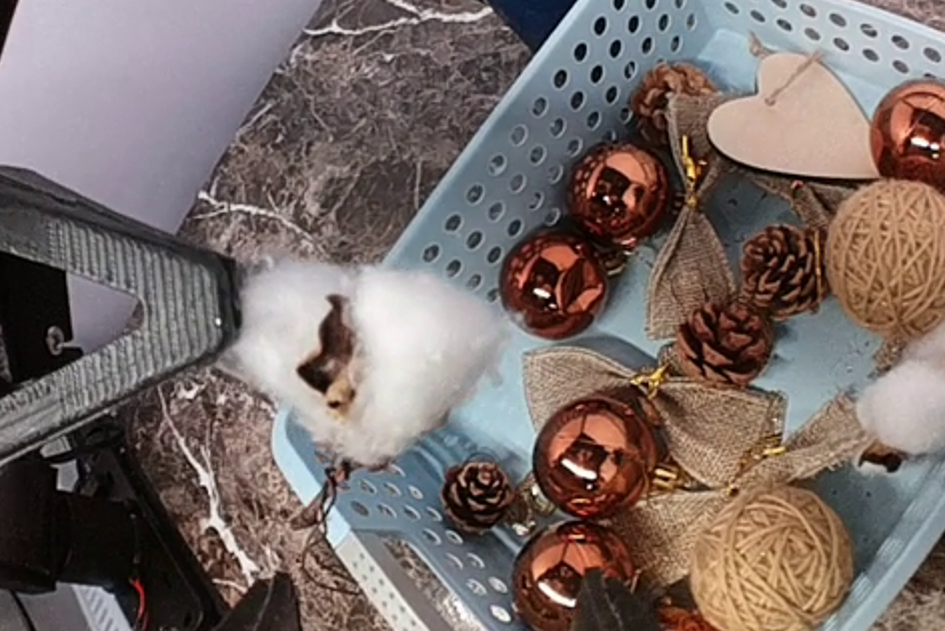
To grab the cotton boll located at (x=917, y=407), should the gripper move toward the right or left side of the image?
Answer: right
A crop window starts centred on the image; to bring it closer to the cotton boll, should it slide right or left?
Answer: right
